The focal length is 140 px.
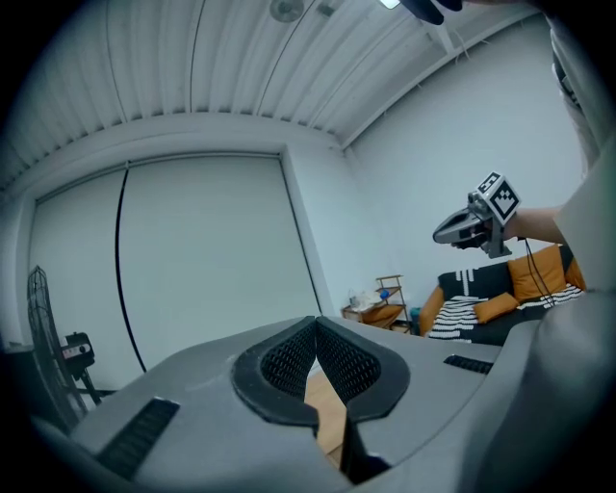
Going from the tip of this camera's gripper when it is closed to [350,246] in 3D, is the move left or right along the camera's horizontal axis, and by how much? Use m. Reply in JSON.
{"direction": "right", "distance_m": 0.437}

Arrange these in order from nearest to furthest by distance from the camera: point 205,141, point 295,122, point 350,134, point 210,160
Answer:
point 205,141
point 210,160
point 295,122
point 350,134

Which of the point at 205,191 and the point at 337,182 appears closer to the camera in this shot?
the point at 205,191

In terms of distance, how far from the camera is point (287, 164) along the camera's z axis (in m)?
1.53

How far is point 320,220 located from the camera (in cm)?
145.4

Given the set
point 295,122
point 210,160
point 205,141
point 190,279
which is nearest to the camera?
point 190,279

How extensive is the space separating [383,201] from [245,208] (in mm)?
1624

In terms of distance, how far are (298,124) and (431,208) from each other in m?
1.87

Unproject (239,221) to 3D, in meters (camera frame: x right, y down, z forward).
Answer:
(-0.656, -0.214, 1.250)

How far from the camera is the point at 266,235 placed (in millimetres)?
1357

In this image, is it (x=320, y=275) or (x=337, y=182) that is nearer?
(x=320, y=275)

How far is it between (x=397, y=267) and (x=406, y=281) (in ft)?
0.70

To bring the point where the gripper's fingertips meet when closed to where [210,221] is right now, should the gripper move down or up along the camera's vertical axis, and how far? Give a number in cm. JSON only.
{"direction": "up", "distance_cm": 25.7}

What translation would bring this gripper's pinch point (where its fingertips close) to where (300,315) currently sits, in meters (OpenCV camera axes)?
(-0.104, 0.636, 1.233)

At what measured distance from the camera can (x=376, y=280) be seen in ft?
5.47

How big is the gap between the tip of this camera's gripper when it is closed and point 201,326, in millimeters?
1308

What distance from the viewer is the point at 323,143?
175.7cm

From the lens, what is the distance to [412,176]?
1356mm

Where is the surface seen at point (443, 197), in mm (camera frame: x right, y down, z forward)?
(1352, -484, 1141)

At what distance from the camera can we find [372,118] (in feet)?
4.67

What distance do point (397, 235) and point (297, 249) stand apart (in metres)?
1.23

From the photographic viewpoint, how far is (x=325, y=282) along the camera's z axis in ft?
4.35

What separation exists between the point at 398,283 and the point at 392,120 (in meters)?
1.96

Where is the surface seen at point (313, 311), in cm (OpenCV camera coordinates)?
(2.7, 68.2, 141.7)

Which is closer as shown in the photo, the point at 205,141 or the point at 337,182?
the point at 205,141

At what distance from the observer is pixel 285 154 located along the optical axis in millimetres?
1543

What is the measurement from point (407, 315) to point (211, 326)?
2045mm
